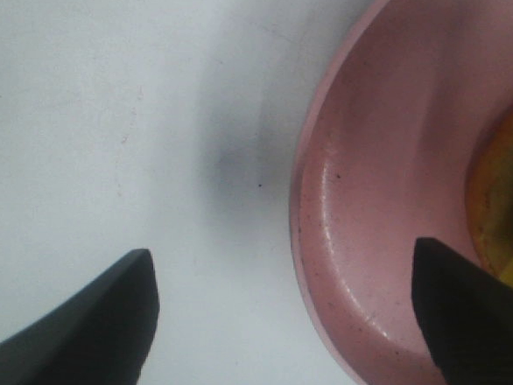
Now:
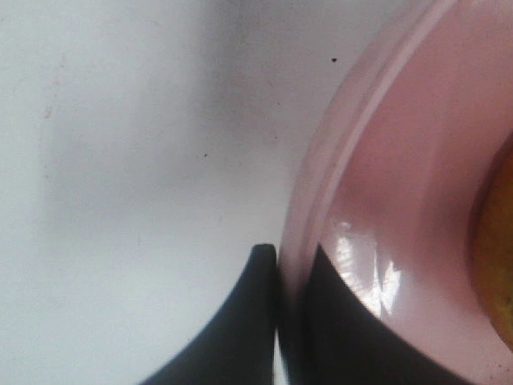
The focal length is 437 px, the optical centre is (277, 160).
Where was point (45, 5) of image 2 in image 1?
[116, 57]
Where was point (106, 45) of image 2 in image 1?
[164, 91]
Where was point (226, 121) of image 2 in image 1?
[267, 161]
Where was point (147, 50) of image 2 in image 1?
[199, 95]
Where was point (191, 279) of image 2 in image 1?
[228, 308]
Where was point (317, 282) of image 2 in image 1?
on the gripper
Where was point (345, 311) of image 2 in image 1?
on the gripper
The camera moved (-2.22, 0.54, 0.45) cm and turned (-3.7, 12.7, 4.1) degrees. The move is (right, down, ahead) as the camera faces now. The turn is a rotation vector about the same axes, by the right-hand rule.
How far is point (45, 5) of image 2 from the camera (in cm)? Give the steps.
Match in image 1: (116, 57)
Lens distortion: small
Without the rotation = (116, 57) rotated by (3.7, -12.7, -4.1) degrees = (-20, 29)
Parallax in x = -20 - 45 = -65 px
Pixels from centre = -20 - 277 = -297 px
Depth = (focal length · move right - pixels from centre · move ahead) / parallax = (437 · (-2.22) - (-297) · 0.45) / (-65) = (-970.14 - (-133.65)) / (-65) = -836.49 / (-65) = 12.9 cm
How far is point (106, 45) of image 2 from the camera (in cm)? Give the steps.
Match in image 1: (164, 91)
Lens distortion: small
Without the rotation = (164, 91) rotated by (3.7, -12.7, -4.1) degrees = (44, 67)
Parallax in x = 44 - 106 = -62 px
Pixels from centre = 44 - 277 = -233 px
Depth = (focal length · move right - pixels from centre · move ahead) / parallax = (437 · (-2.22) - (-233) · 0.45) / (-62) = (-970.14 - (-104.85)) / (-62) = -865.29 / (-62) = 14.0 cm
